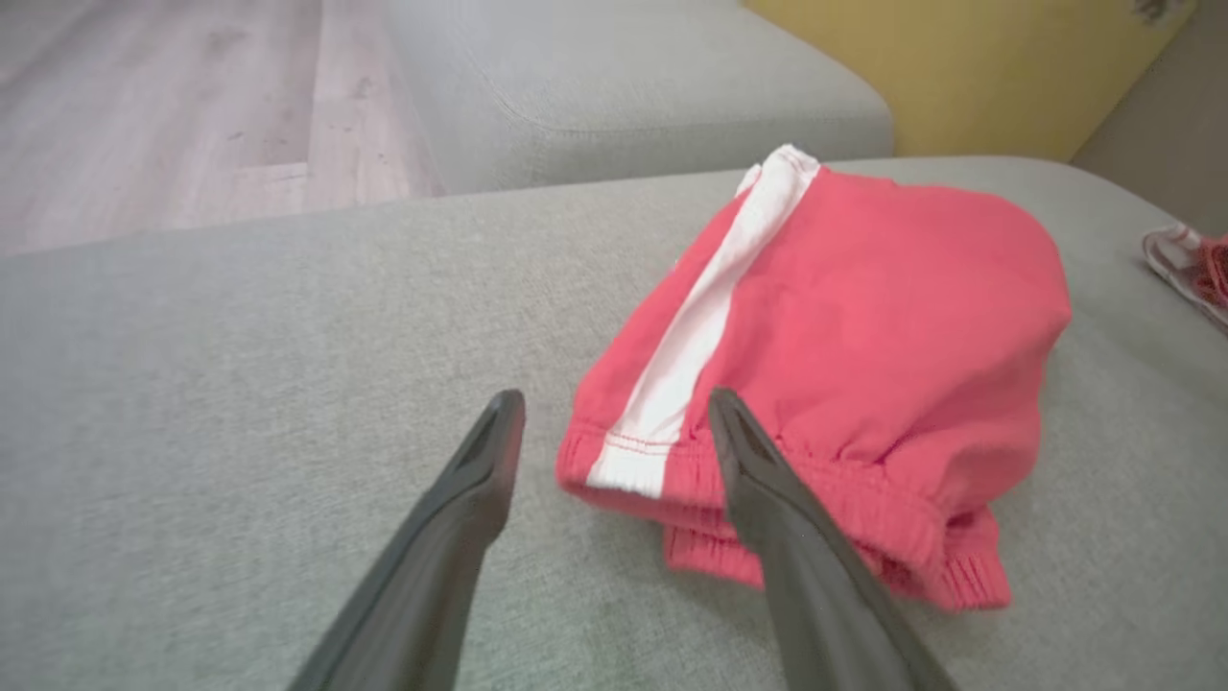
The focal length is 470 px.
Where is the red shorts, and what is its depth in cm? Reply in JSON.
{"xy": [863, 287], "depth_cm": 22.2}
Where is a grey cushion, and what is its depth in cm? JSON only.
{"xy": [240, 385], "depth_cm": 17.2}
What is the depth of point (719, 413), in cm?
9.7
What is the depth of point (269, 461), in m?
0.153
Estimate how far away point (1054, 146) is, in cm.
64.9
